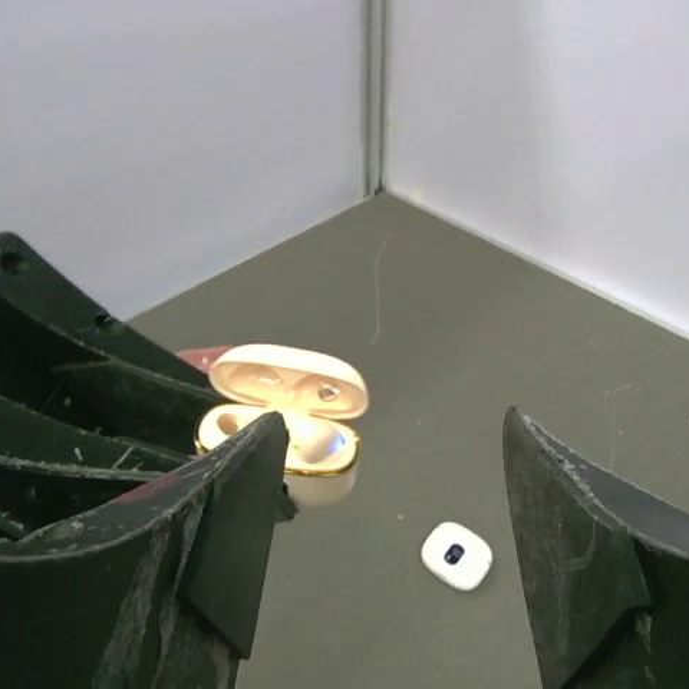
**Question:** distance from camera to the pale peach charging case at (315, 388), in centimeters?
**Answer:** 18.7 cm

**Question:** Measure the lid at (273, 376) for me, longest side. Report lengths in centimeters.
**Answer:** 5.1 cm

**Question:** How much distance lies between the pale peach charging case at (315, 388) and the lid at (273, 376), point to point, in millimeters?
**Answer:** 14 mm

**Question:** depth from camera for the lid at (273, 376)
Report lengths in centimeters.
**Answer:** 18.6 cm

